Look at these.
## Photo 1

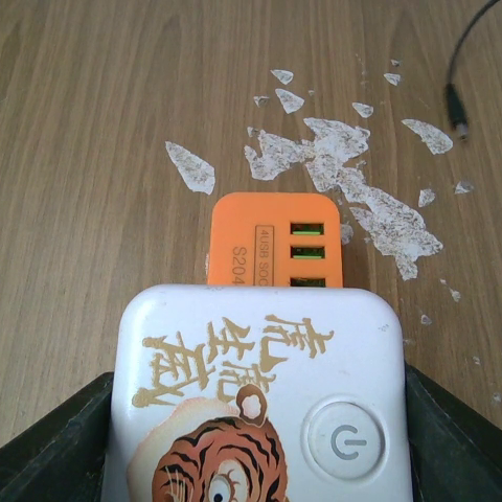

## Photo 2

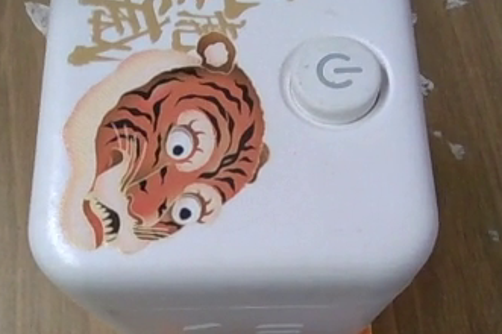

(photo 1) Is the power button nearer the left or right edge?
right
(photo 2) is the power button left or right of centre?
right
